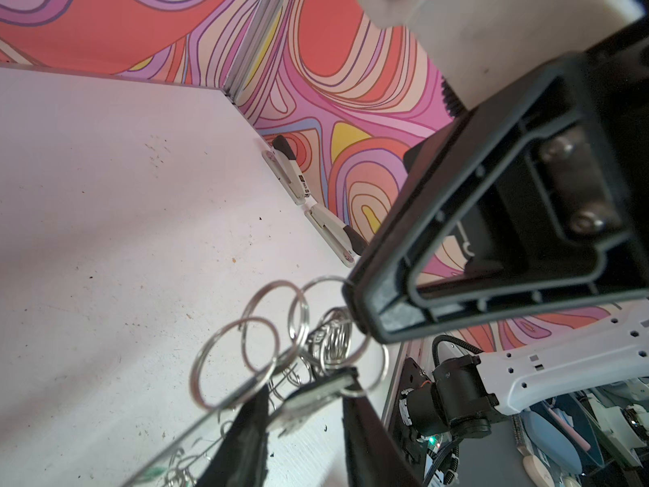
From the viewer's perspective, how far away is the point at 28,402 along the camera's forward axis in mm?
203

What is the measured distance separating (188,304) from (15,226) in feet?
0.604

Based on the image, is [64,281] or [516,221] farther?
[64,281]

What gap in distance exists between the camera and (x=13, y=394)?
0.659ft

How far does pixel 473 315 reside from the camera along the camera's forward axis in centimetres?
7.8

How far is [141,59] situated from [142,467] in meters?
0.632

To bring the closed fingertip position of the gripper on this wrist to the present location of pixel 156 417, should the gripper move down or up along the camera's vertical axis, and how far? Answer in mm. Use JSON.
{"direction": "down", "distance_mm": 105}

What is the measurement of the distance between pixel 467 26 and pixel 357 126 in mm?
585

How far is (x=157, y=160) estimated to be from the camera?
0.422 m

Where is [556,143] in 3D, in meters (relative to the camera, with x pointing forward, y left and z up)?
(0.079, -0.063, 0.026)

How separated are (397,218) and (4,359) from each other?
12.71 inches

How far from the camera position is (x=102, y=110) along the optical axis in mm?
407

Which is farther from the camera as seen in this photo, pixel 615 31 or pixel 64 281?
pixel 64 281

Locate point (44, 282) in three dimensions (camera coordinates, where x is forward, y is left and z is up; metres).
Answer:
(0.249, 0.275, -0.035)

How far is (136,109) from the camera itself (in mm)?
457

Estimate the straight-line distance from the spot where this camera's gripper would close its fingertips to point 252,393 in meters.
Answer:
0.021

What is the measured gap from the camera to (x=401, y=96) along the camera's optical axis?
594 millimetres

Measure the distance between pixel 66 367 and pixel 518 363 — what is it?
48.4 cm

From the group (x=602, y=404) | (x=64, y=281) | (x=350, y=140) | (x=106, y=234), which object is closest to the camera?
(x=64, y=281)

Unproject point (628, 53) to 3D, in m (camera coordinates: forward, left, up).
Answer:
(0.077, -0.080, 0.047)

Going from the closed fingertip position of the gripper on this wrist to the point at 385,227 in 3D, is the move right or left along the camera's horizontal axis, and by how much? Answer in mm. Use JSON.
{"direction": "right", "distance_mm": 26}

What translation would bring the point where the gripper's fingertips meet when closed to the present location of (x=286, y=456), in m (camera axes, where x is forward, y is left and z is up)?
(0.214, 0.037, -0.175)

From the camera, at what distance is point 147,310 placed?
11.63 inches

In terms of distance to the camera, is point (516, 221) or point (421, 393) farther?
point (421, 393)

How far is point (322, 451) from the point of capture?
340mm

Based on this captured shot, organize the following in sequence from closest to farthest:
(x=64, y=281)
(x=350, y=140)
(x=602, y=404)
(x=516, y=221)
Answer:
(x=516, y=221) → (x=64, y=281) → (x=350, y=140) → (x=602, y=404)

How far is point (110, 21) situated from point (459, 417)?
77.8 cm
